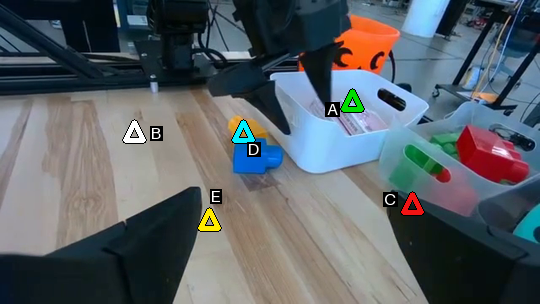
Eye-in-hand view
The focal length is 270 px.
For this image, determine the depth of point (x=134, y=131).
0.367 meters
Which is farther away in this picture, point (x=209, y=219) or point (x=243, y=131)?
Point (x=243, y=131)
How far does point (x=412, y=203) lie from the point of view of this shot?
0.091 meters
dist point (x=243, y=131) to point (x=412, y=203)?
0.284 meters
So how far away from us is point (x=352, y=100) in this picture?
0.485 meters
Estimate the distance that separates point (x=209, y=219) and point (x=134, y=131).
0.182 meters
